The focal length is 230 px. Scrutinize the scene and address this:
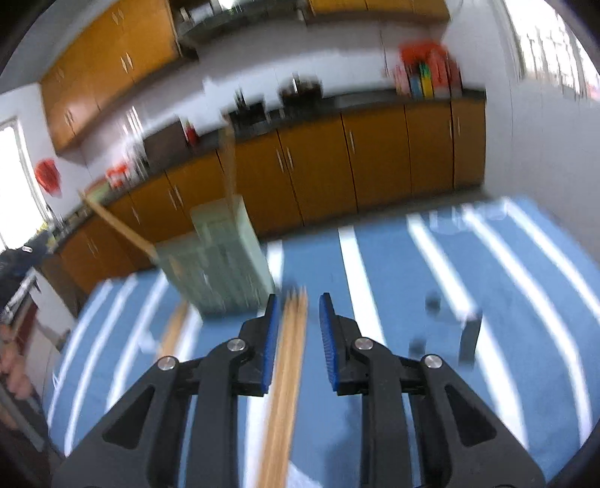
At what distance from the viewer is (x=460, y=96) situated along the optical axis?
1.047 metres

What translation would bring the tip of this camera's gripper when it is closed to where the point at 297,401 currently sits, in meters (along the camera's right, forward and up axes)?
(-0.003, 0.074, -0.128)

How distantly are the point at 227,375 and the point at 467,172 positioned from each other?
6.273 ft

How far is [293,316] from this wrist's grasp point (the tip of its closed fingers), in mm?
175

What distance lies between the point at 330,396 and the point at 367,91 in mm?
1968

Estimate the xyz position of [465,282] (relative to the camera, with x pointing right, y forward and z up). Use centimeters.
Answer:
(23.5, 26.0, -5.2)

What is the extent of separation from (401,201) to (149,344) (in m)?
1.598

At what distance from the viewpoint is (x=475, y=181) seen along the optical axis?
1378 millimetres

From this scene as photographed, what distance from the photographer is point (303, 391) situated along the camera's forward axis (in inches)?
8.32

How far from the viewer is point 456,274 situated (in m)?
0.276

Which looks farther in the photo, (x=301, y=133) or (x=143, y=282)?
(x=301, y=133)

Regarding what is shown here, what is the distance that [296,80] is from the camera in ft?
3.915

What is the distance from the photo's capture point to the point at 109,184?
1571 millimetres

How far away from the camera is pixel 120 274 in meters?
1.452

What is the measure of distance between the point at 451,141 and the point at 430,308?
1.515 metres

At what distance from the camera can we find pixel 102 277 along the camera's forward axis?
1256mm

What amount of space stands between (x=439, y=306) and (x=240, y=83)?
1876 mm

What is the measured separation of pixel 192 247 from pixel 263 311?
136 millimetres

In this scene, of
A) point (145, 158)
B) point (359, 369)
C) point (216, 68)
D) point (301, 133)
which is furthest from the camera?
point (145, 158)

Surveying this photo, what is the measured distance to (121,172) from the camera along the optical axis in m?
1.595

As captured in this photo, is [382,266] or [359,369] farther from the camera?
[382,266]

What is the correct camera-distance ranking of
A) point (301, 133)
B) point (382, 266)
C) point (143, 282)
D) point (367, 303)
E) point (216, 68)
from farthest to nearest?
1. point (216, 68)
2. point (301, 133)
3. point (143, 282)
4. point (382, 266)
5. point (367, 303)

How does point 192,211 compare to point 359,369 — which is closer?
point 359,369

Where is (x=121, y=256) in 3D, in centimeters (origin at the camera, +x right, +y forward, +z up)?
(-147.9, 150.1, -9.4)

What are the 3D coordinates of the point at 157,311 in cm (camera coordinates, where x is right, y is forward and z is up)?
(-27.0, 36.8, -12.6)

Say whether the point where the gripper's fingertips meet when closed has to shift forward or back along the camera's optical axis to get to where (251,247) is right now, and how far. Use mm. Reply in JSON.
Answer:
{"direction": "forward", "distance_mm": 140}

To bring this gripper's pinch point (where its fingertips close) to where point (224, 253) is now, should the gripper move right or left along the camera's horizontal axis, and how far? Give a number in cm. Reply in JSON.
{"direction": "left", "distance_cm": 8.3}
